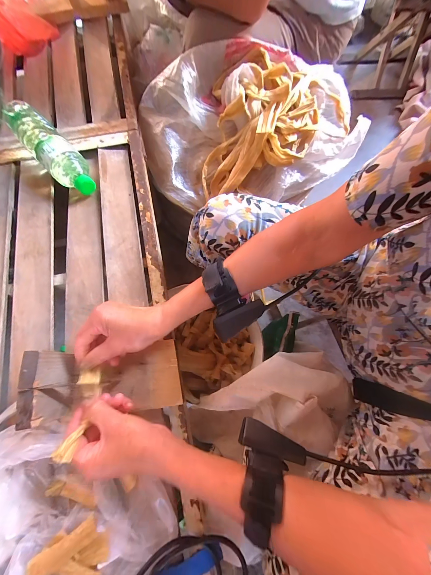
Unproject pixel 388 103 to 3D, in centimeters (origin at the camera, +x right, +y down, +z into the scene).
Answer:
(67.3, -71.7, 87.8)

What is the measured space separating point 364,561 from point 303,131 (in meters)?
0.60

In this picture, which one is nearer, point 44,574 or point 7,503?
point 44,574

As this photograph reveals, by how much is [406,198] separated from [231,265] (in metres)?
0.17

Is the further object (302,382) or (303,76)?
(303,76)

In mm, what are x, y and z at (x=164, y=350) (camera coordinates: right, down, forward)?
(-72, 87, 314)

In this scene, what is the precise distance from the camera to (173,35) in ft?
1.74

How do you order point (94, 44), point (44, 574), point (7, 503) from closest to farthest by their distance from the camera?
point (44, 574), point (7, 503), point (94, 44)

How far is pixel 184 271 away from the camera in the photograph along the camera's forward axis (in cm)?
81.8

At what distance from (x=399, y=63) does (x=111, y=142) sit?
47.07 inches

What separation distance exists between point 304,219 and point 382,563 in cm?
29.8

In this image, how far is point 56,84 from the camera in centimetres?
50.1

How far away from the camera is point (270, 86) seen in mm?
487

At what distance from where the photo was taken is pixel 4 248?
39.1 cm

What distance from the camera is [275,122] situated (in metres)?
0.45

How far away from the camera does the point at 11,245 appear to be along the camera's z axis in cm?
39.3

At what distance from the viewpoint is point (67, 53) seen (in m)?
0.52

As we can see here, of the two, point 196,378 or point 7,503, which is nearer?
point 7,503

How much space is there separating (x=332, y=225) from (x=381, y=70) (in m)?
1.18

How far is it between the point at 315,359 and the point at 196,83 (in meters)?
0.60

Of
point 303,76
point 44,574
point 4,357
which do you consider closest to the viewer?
point 44,574

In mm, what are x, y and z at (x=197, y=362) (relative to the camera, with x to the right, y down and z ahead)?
(-38, 157, 476)

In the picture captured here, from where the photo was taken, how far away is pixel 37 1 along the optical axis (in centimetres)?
52.8
